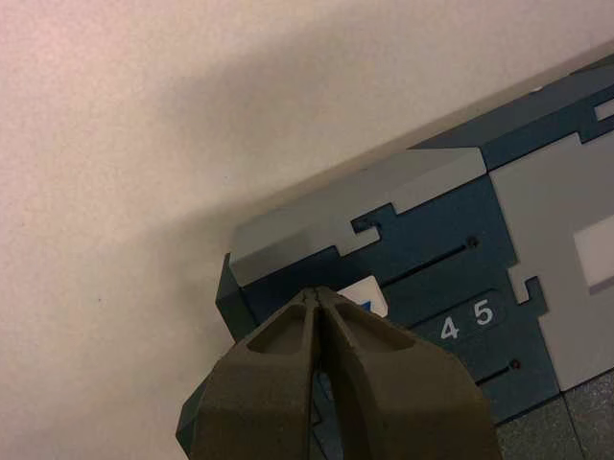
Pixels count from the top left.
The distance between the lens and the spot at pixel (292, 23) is 215 mm.
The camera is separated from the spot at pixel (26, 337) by 223 mm.
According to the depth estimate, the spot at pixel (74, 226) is 217 mm from the camera.
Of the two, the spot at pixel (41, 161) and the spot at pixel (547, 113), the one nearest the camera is the spot at pixel (547, 113).
